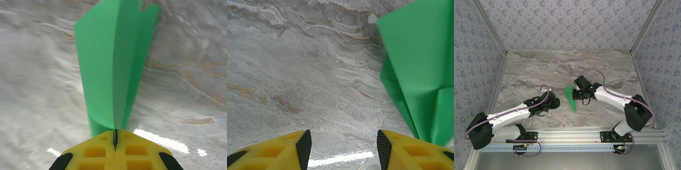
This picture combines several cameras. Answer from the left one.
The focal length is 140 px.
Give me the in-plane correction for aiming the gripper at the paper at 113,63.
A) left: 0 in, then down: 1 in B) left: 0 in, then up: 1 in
B) left: 0 in, then up: 1 in
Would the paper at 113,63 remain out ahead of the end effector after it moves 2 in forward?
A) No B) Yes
B) Yes
